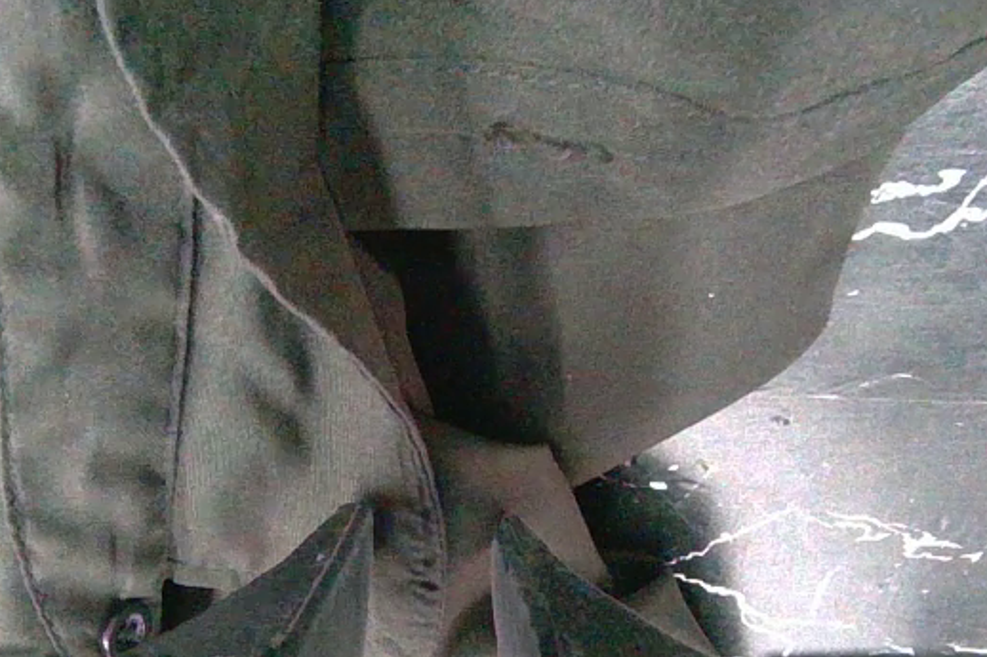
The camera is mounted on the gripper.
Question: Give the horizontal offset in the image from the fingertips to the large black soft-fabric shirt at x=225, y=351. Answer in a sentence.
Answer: I need to move sideways to line up with the large black soft-fabric shirt at x=225, y=351, and the move is 3.4 cm left.

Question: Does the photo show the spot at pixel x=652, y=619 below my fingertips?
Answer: Yes.

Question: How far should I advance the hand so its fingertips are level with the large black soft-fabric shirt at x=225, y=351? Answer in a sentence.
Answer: The large black soft-fabric shirt at x=225, y=351 lies ahead of the gripper tips, along the gripper axis, by 1.1 cm.

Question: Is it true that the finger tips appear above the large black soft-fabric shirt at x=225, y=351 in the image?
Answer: No.

